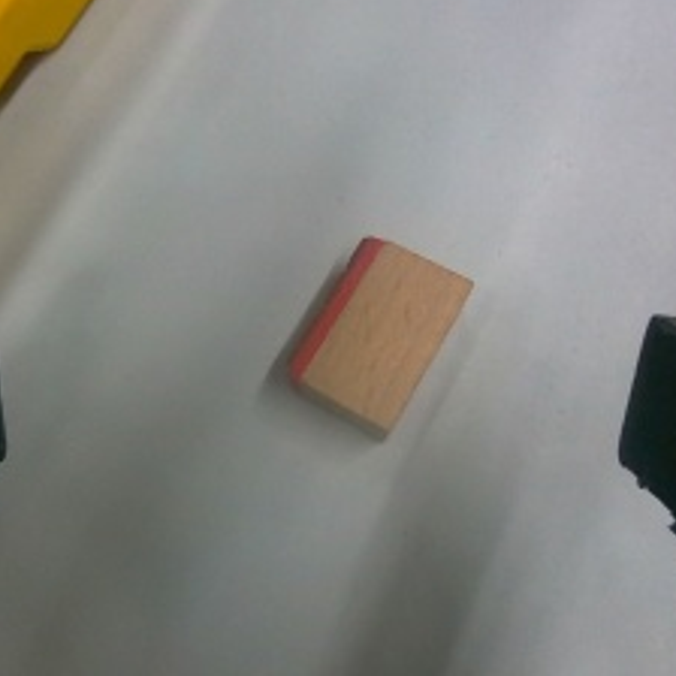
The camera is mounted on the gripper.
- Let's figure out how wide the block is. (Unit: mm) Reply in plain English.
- Something like 24mm.
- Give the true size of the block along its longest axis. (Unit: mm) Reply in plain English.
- Around 35mm long.
